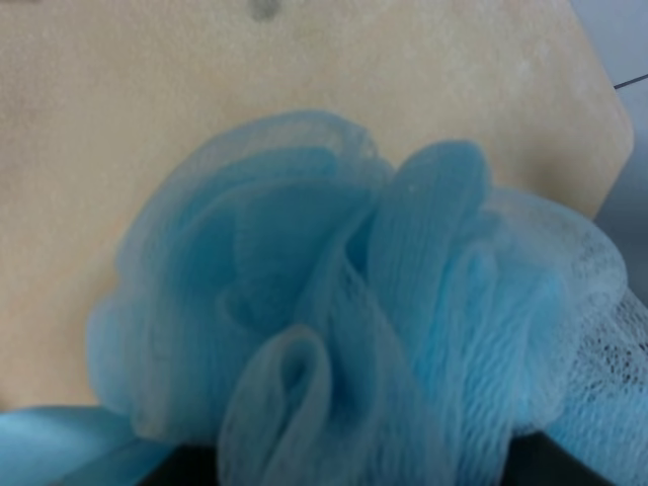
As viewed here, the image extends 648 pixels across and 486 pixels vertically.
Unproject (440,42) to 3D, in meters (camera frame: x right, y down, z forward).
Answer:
(0.047, -0.085, 0.258)

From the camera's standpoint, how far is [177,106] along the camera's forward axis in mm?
211

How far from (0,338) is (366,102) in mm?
155

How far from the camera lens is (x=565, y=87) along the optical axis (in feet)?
0.998

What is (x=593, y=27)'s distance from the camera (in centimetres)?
30.7

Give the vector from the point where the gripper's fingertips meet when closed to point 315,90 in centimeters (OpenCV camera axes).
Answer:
(-0.9, -8.9, 11.0)

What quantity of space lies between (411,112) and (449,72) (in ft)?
0.084

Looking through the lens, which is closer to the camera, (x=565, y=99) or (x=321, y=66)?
(x=321, y=66)

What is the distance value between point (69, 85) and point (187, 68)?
38 millimetres

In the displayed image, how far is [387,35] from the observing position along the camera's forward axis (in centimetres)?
24.4

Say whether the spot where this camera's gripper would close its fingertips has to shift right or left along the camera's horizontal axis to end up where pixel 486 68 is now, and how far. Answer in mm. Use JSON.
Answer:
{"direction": "right", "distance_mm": 66}

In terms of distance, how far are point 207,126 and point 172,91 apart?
0.052 feet

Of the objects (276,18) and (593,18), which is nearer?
(276,18)

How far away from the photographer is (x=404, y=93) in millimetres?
253

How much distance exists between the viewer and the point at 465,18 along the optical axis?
26.2cm

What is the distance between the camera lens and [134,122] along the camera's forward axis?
0.206 meters

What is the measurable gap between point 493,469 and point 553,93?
0.848ft

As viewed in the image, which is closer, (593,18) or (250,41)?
(250,41)

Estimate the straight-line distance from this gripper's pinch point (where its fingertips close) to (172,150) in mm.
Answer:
123

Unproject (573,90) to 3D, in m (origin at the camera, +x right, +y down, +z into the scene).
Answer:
(0.121, -0.078, 0.308)

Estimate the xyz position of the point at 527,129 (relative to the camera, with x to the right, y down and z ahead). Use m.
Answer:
(0.095, -0.056, 0.296)

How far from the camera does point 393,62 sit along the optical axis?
0.248 meters

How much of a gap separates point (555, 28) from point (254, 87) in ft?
0.518

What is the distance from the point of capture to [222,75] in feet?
0.709
